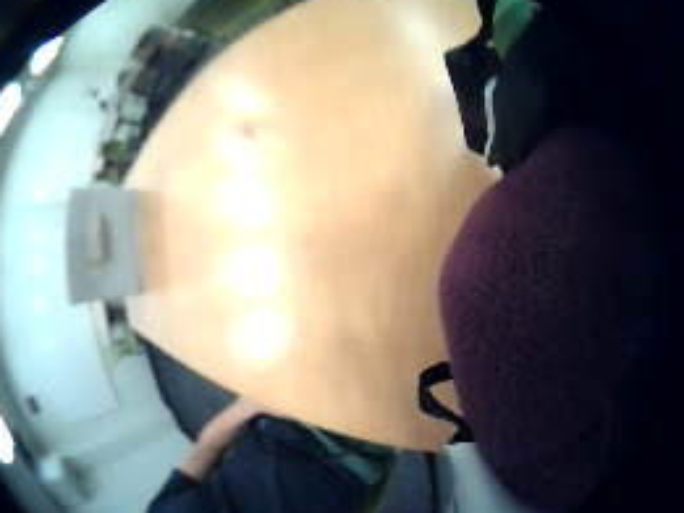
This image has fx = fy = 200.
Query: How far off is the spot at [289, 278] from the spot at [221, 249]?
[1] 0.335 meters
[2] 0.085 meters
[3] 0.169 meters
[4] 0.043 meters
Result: 2
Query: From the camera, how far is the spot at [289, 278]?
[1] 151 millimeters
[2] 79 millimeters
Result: 1
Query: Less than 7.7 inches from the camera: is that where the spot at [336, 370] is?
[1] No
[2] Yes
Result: 2
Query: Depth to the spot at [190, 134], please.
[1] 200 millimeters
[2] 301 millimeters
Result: 1
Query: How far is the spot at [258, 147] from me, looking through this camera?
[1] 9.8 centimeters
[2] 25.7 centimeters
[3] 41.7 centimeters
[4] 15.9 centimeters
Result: 4
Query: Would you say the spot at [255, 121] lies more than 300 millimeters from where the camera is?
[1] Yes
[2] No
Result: 2
